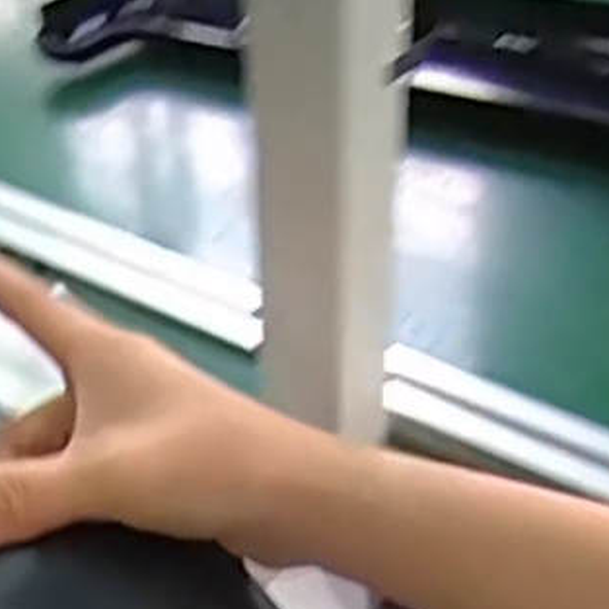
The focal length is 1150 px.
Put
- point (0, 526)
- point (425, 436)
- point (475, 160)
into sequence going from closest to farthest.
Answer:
point (0, 526) → point (425, 436) → point (475, 160)

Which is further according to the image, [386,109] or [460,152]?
[460,152]

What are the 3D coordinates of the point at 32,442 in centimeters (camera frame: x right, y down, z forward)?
(-8.9, 4.5, 38.0)

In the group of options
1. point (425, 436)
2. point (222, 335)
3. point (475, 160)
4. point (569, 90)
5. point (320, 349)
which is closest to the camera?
point (320, 349)

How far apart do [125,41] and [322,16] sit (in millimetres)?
491

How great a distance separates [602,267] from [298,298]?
282 mm

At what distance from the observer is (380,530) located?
33.5cm

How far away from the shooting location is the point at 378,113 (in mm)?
408

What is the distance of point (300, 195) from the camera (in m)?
0.41

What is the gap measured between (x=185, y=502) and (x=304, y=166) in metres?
0.13

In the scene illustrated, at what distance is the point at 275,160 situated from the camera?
0.41 m

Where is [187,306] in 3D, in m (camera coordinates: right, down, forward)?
(-0.057, 0.001, 0.577)

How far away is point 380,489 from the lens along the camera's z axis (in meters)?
0.33

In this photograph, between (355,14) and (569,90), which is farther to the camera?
(569,90)

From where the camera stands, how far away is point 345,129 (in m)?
0.39

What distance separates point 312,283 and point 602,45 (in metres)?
0.48

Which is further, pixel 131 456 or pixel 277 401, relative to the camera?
pixel 277 401

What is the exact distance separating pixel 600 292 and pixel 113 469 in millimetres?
413

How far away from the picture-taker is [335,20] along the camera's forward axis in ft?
1.22

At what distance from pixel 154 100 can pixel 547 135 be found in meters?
0.26

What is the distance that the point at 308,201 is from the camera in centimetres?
41.2

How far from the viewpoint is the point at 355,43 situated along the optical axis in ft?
1.26

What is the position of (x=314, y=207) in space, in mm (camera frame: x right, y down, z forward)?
(4, -34, 413)
